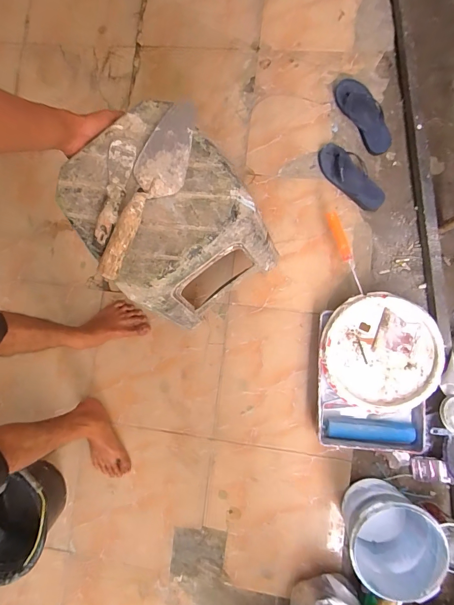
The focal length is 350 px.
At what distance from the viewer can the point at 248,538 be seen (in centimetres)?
101.0

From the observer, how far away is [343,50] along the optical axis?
3.541ft

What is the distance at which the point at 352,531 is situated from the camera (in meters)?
0.82

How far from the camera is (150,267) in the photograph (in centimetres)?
56.6

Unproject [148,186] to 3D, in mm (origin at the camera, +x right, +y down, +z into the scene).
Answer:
(-129, -192, 583)

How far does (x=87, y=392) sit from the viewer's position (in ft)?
3.61

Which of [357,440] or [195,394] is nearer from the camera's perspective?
[357,440]

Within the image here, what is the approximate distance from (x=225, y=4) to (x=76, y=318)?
112.6 cm

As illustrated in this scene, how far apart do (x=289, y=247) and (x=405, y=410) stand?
0.55m

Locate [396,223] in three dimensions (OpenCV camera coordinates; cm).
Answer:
(49.2, -23.1, 102.3)

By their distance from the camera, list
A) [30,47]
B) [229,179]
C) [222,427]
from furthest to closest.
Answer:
[30,47] > [222,427] > [229,179]

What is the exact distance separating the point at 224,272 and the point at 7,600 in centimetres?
120.8

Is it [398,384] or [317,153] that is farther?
[317,153]

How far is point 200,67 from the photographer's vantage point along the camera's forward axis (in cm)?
112.4

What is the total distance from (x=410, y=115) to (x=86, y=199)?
37.73 inches

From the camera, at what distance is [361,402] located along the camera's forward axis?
938 mm

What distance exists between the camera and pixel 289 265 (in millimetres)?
1055

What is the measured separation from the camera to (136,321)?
1078 mm

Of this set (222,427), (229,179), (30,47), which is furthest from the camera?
(30,47)

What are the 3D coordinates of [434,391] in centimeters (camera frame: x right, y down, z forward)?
(53.8, 23.1, 91.5)

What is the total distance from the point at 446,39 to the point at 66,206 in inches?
47.07

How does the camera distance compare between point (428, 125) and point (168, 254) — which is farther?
point (428, 125)

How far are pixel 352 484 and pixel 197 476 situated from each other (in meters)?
0.44
